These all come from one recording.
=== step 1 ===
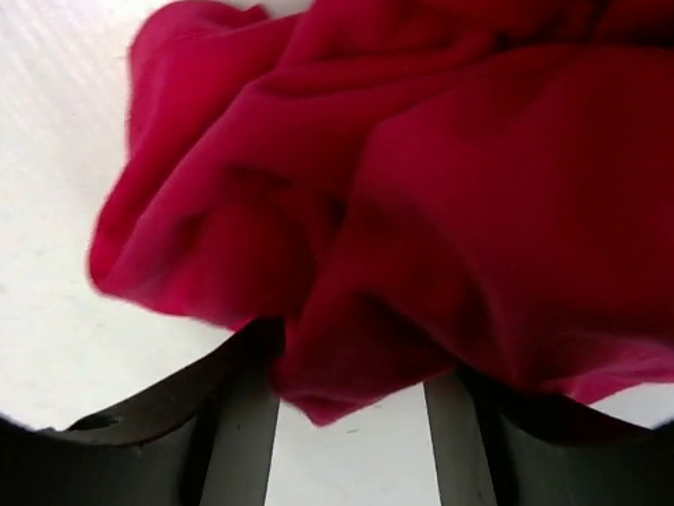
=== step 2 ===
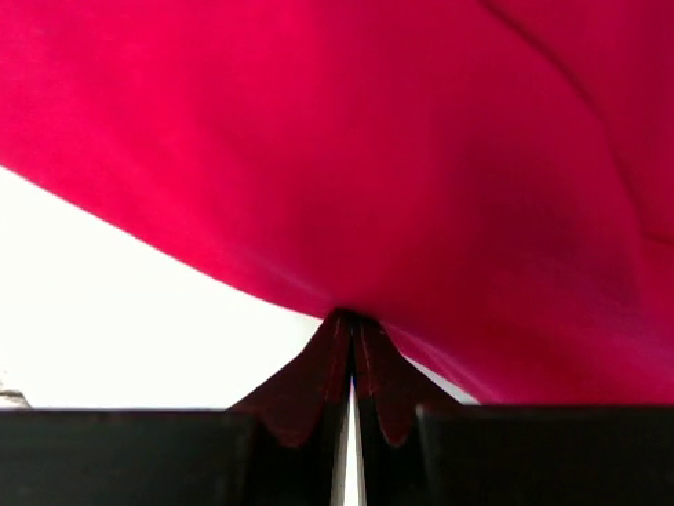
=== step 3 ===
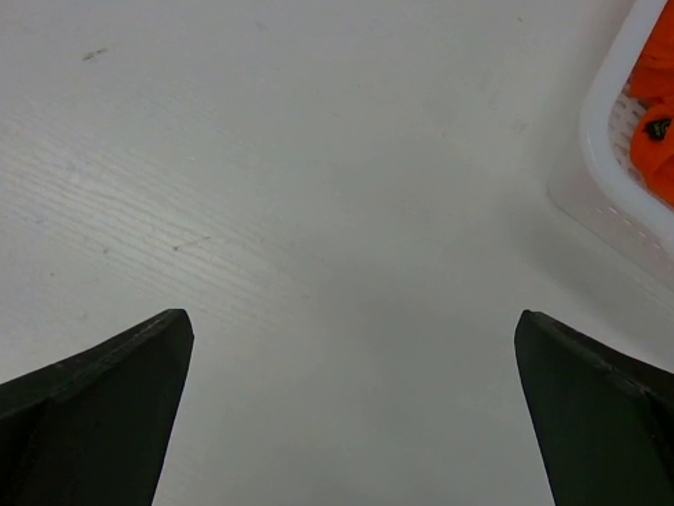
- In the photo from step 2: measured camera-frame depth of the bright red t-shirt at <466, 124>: 113 mm.
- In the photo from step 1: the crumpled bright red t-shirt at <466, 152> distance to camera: 79 mm.
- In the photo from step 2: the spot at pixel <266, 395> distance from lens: 87 mm.
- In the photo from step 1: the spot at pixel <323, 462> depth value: 211 mm.
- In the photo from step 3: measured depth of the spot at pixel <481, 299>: 319 mm.
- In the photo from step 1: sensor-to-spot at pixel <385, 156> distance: 84 mm.
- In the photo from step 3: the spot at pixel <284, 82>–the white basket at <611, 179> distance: 187 mm.
